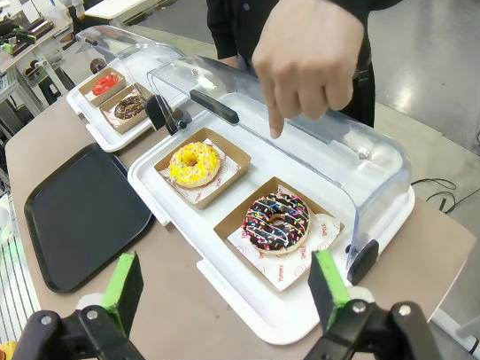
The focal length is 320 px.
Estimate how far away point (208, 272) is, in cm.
44.0
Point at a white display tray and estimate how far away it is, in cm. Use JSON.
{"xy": [284, 316], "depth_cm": 36.2}
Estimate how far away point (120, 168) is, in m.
0.707
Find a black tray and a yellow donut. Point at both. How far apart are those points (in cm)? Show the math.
Black tray: at (85, 213), depth ≈ 65.8 cm
Yellow donut: at (196, 164), depth ≈ 56.9 cm
Difference across the image ≈ 26.5 cm
Depth difference = 65.8 − 56.9 = 8.9 cm
Straight-line distance = √(difference across the image² + depth difference²) = √(26.5² + 8.9²) = 28.0 cm
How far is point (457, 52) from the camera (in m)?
1.413
